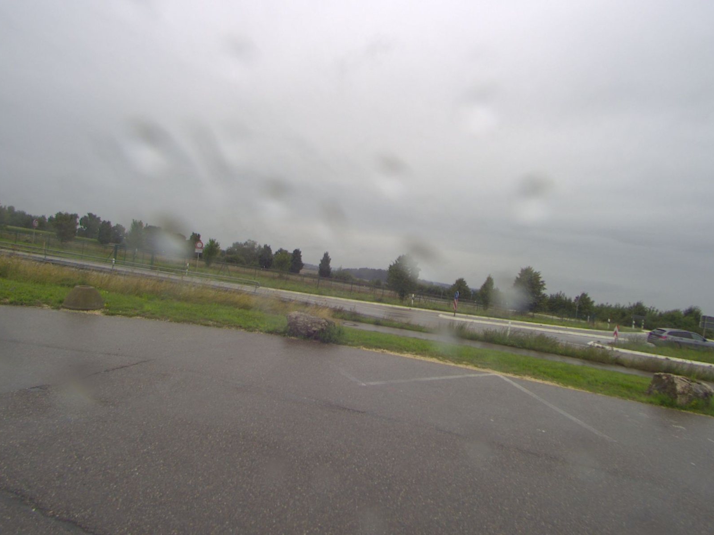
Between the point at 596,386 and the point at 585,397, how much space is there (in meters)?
1.20

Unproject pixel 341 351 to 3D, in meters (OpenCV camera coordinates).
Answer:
(-0.28, 1.48, 8.05)

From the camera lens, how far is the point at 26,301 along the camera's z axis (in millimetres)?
8436

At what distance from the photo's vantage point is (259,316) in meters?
10.6

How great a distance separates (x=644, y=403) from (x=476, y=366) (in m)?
2.68

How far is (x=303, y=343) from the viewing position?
27.7 ft

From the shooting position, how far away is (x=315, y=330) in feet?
28.4

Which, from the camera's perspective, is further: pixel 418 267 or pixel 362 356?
pixel 418 267

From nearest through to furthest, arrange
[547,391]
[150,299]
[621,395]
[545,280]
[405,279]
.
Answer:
1. [547,391]
2. [621,395]
3. [150,299]
4. [405,279]
5. [545,280]

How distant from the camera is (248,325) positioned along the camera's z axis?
932cm

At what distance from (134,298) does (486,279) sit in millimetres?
59544

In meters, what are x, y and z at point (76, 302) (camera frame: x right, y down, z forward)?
(-5.54, 0.66, 8.53)

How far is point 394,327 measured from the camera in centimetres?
2170

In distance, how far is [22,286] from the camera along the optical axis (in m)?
9.80

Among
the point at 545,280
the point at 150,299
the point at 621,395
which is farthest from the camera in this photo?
the point at 545,280

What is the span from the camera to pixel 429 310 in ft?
129

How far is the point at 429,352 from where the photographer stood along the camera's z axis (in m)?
8.99

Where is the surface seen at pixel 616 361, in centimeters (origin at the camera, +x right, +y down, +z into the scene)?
(1142, 400, 1957)

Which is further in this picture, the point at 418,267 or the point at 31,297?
the point at 418,267

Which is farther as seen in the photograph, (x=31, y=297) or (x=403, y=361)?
(x=31, y=297)

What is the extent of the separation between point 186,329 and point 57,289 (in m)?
4.37

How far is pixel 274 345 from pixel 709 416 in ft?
23.3

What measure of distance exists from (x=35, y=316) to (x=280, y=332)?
4.28 meters
